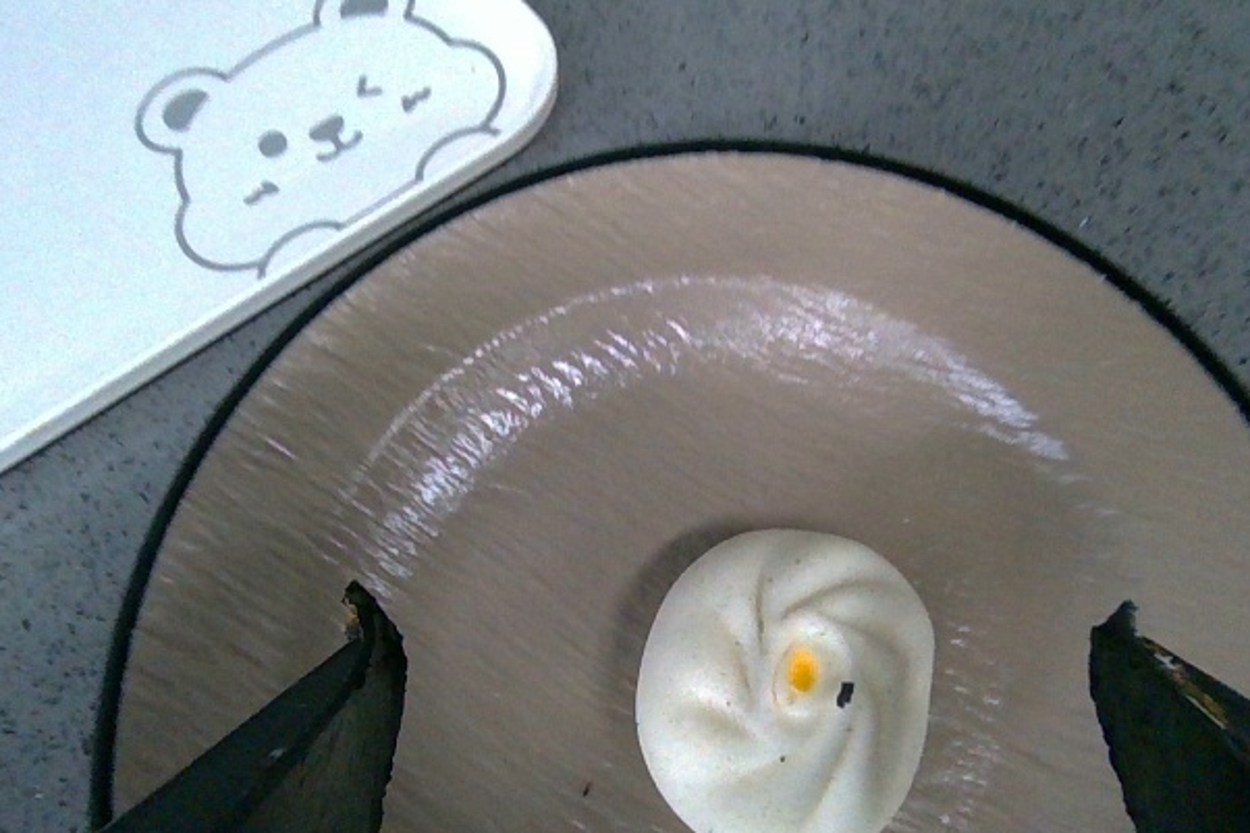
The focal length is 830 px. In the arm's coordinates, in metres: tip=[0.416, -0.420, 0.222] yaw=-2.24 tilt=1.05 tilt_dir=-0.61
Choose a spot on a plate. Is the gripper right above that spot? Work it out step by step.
Plate: at (638, 362)
Going straight down, the gripper lands at: (738, 728)
Error right in the image ≈ -0.020 m
Error up in the image ≈ 0.085 m
Image right, in the arm's axes = (cos(yaw), sin(yaw)) = (cos(-2.24), sin(-2.24)) = (-0.620, -0.784)
Image up, in the arm's axes = (-sin(yaw), cos(yaw)) = (0.784, -0.620)
Move = error right × image right + error up × image up = -0.020 × (-0.620, -0.784) + 0.085 × (0.784, -0.620) = (0.079, -0.037) m
Target = tip + move = (0.416, -0.420) + (0.079, -0.037) = (0.495, -0.457) m
Distance to move = √(0.079² + (-0.037)²) = 0.087 m
Lined up (within 0.02 m)? 0.087 ≥ 0.02, so no
